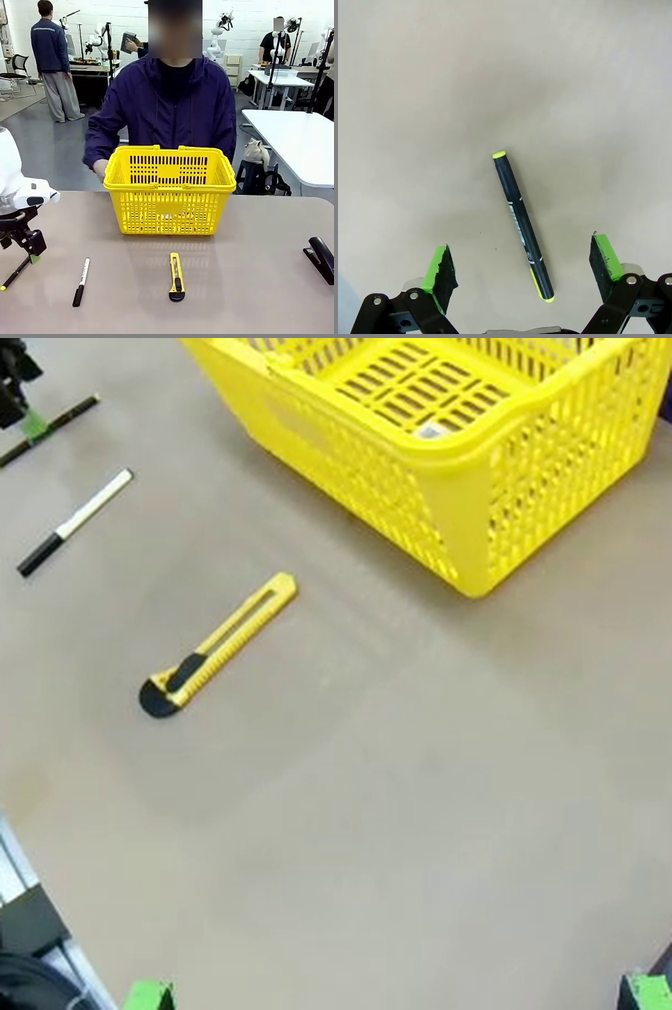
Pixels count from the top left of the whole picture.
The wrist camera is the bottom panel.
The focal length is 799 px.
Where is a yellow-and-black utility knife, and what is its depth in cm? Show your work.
Position in the image: (220, 643)
Endpoints: (144, 710), (297, 586)
Size in the image = sqrt((297 - 144)**2 + (710 - 586)**2) = 197 px
Physical size ~ 14.4 cm
Distance from the camera = focal length * physical size / size in the image = 799 * 14.4 / 197 = 58.4 cm
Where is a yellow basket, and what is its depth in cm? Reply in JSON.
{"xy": [432, 358], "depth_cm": 65.8}
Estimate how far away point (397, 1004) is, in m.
0.451
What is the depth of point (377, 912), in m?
0.476
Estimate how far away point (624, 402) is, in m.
0.451
